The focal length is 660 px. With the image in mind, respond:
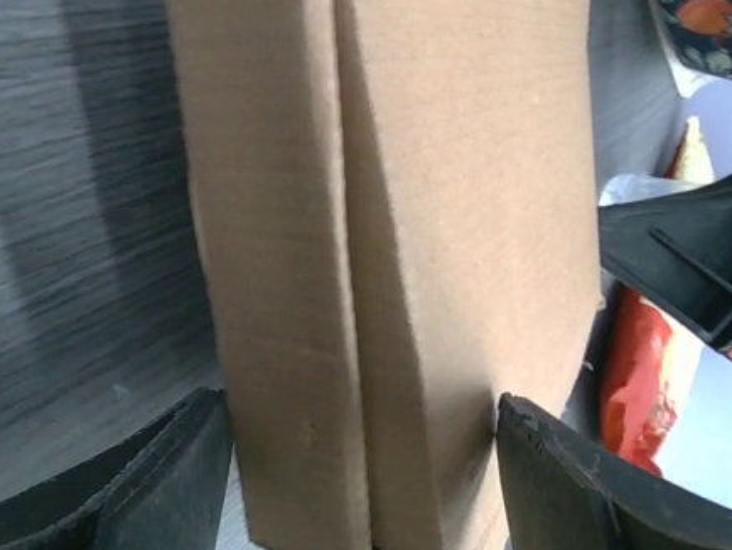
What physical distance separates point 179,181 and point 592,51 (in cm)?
29.3

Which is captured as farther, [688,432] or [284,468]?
[688,432]

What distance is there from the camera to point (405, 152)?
116 mm

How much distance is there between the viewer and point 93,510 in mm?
78

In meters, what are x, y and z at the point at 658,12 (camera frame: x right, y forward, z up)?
(0.192, 0.440, 0.171)

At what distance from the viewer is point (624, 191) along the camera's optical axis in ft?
1.38

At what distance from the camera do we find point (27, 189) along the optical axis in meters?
0.13

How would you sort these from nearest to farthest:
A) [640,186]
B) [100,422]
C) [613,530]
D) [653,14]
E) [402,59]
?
[613,530] → [402,59] → [100,422] → [640,186] → [653,14]

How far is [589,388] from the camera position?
467 mm

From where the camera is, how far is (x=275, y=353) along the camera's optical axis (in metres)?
0.12

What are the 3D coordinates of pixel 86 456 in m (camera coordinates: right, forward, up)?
(-0.061, 0.143, -0.040)

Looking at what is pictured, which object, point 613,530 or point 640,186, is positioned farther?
point 640,186

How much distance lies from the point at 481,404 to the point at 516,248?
4.5 centimetres

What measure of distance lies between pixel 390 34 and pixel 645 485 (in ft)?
0.26

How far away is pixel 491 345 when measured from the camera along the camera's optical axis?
0.15 m

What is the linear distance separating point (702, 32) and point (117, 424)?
1.371 feet

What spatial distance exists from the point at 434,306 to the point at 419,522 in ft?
0.14

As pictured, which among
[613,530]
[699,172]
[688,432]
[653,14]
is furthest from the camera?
[688,432]

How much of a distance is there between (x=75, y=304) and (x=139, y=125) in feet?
0.13

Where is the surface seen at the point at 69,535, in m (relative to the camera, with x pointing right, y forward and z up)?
(-0.031, 0.068, -0.027)

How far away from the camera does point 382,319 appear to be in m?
0.12

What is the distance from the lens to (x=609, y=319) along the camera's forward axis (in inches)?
18.76

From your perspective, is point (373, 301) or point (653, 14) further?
point (653, 14)
